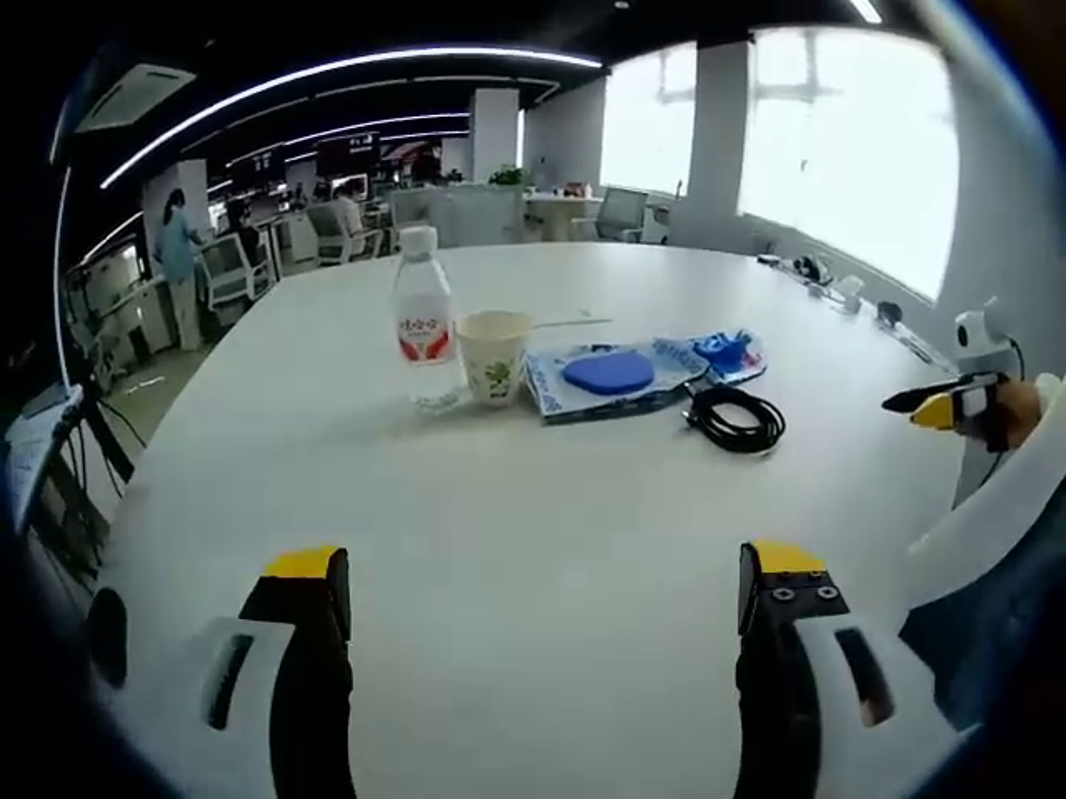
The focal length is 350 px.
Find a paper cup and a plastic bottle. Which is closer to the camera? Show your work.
Paper cup: at (502, 382), depth ≈ 33.2 cm
Plastic bottle: at (420, 292), depth ≈ 26.7 cm
Compare the depths: 26.7 < 33.2
Answer: plastic bottle
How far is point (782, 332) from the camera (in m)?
0.580
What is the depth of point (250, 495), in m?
0.226
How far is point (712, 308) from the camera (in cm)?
63.6
